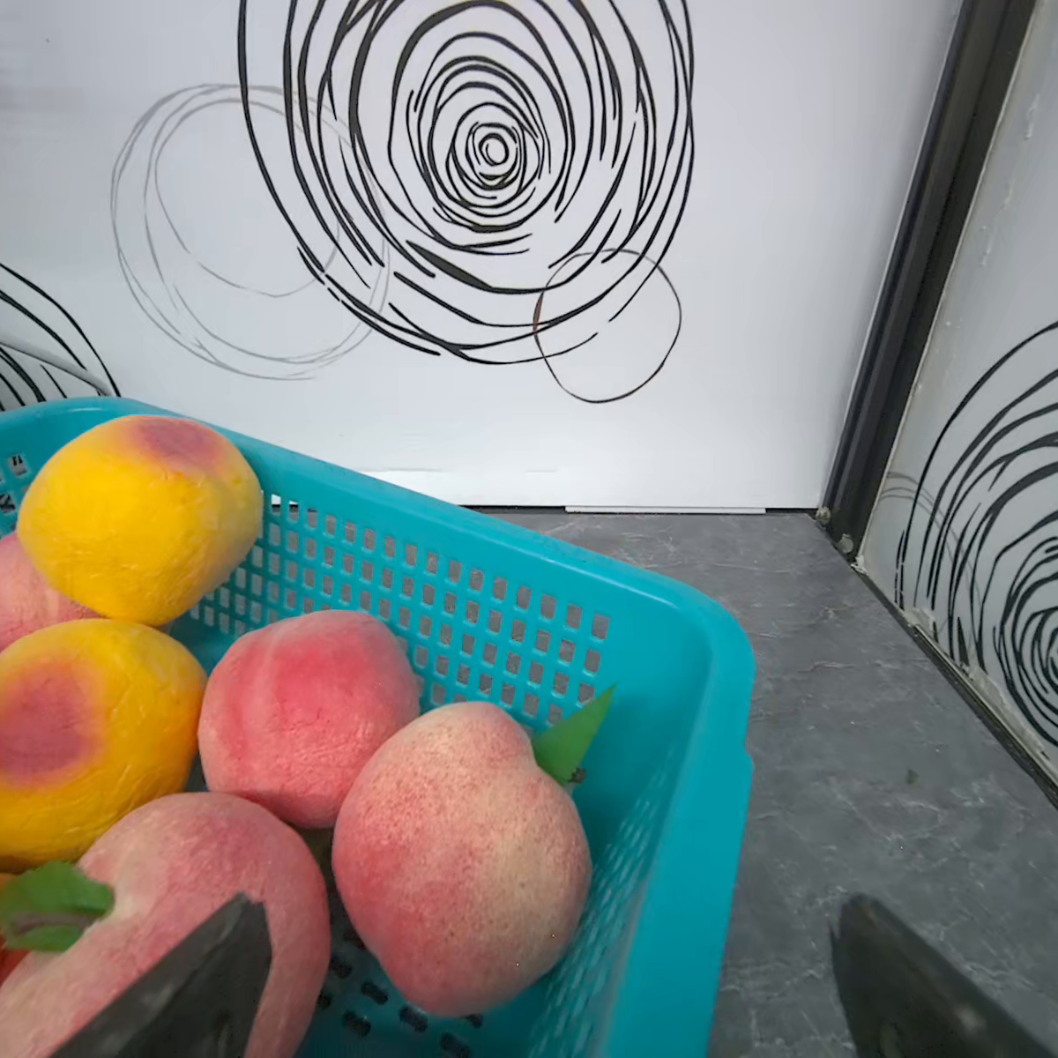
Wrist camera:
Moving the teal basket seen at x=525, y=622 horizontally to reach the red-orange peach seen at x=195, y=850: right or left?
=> Left
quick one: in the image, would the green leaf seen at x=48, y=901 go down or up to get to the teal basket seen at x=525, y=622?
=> Up
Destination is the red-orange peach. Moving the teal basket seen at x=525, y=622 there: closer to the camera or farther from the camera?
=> Closer
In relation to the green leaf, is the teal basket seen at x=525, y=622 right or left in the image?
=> Right
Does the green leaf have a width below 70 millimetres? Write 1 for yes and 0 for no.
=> 1
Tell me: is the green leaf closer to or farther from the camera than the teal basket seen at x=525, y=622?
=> Closer
